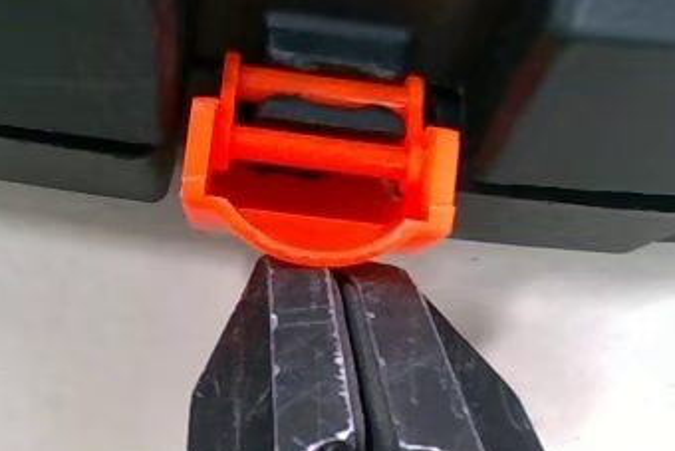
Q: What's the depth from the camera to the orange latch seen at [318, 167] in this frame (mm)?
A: 79 mm
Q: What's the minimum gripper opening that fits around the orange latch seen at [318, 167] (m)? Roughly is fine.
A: 0.03 m
